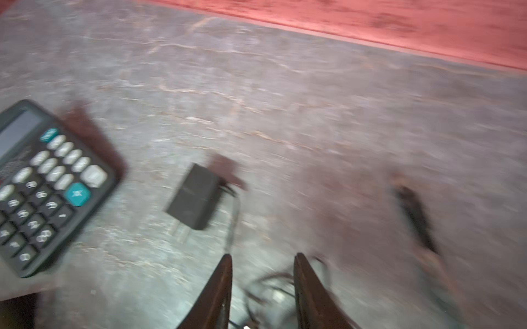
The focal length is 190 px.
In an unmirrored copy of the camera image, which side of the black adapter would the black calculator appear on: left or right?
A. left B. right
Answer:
A
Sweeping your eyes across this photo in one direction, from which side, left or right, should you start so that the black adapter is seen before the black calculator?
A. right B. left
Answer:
A
